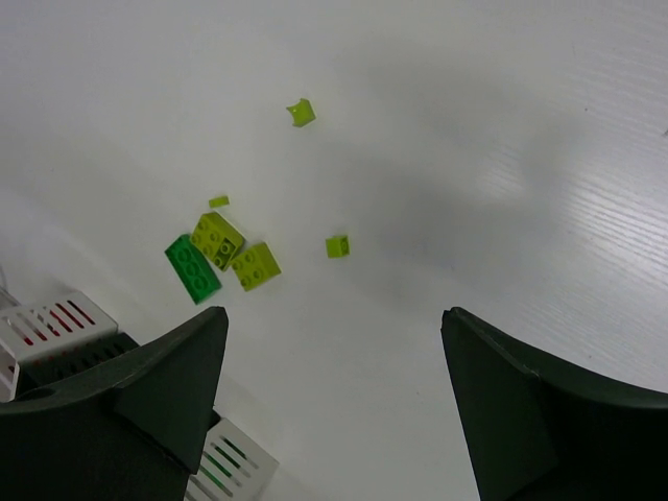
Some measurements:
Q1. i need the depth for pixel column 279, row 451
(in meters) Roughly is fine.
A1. 0.41

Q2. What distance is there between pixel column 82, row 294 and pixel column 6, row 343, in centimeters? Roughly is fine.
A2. 11

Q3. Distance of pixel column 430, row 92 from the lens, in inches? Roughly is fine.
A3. 11

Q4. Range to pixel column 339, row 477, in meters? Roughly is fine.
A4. 0.38

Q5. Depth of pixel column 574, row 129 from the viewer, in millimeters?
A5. 256

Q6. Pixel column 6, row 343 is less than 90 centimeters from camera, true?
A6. Yes.

